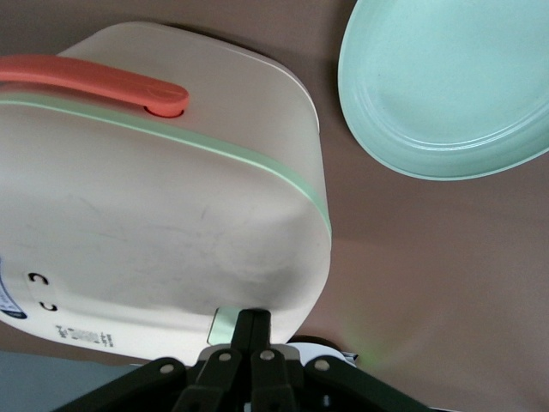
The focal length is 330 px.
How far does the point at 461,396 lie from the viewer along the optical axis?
26.56 inches

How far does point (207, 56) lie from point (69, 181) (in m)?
0.122

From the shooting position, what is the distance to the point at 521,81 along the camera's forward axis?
24.8cm

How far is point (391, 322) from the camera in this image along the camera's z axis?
1.630ft

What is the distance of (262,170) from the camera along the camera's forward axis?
135 mm

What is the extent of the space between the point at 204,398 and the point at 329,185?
0.270m

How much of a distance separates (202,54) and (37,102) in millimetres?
104

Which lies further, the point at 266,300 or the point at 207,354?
the point at 266,300

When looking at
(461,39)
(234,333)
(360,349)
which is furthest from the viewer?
(360,349)

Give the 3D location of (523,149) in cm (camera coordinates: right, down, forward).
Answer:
(20.3, -4.7, 27.0)

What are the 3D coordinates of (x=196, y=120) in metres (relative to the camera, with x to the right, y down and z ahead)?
(-0.036, -0.037, 0.143)

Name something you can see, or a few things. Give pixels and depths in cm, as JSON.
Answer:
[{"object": "pale green button", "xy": [224, 324], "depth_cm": 16.2}]

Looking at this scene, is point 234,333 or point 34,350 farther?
point 34,350

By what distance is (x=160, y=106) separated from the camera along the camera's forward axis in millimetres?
135

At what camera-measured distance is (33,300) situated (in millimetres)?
160

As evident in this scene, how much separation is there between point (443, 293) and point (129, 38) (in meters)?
0.448

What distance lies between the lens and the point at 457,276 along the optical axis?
16.29 inches

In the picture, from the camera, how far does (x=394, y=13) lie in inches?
8.66
